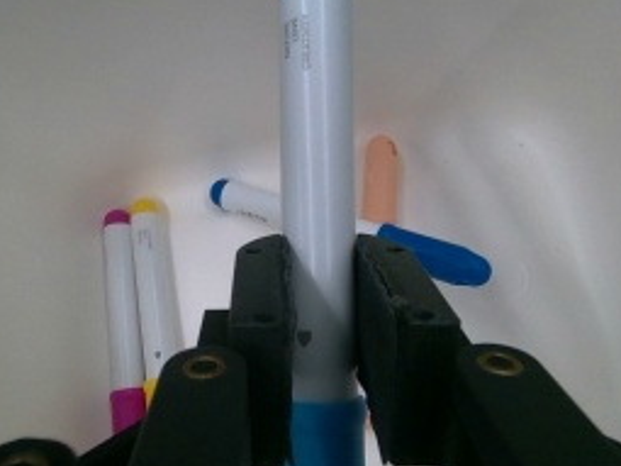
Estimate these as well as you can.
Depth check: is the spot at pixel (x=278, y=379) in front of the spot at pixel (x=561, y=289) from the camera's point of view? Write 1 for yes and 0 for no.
1
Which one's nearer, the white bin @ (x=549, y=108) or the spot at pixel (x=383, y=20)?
the spot at pixel (x=383, y=20)
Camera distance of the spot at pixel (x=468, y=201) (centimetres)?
25.9 centimeters
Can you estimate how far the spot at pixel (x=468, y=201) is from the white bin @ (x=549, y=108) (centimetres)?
5.4 centimeters
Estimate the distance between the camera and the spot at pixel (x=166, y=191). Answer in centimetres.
26.2 centimeters
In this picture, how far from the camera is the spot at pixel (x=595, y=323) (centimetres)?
24.3 centimeters
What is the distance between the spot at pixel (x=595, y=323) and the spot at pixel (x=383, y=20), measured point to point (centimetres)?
16.1 centimeters
